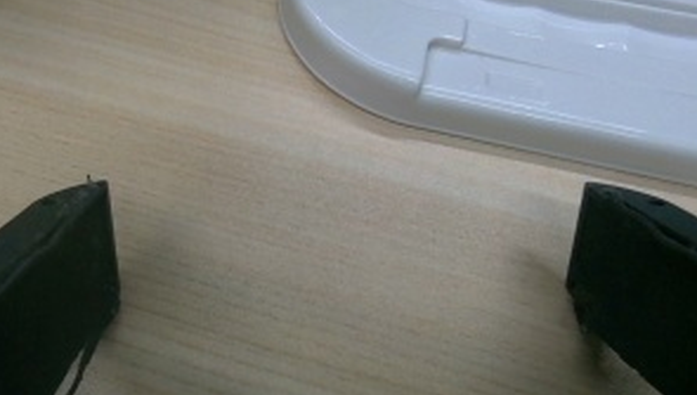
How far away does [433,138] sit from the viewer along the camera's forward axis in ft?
0.38

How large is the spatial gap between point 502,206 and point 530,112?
0.80 inches

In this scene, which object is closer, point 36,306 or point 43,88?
point 36,306

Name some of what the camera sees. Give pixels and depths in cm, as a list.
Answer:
- white lid (554, 29): 12.5 cm

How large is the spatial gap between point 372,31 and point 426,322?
6.1 cm

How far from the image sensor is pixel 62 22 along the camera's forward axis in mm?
122

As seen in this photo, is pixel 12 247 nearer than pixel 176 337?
Yes

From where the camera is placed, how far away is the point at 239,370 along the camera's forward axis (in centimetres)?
9.2

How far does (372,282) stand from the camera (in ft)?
0.33

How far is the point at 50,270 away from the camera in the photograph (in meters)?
0.06

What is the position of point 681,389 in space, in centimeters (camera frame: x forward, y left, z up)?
(7.2, -4.2, -2.4)

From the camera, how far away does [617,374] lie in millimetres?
98

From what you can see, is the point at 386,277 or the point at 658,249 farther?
the point at 386,277

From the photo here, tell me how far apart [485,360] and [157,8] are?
0.367 ft

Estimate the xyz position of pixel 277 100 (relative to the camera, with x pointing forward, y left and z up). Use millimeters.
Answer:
(117, 17, 23)

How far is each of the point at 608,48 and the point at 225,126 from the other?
90mm

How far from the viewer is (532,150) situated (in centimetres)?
11.6

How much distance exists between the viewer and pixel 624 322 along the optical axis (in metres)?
0.08
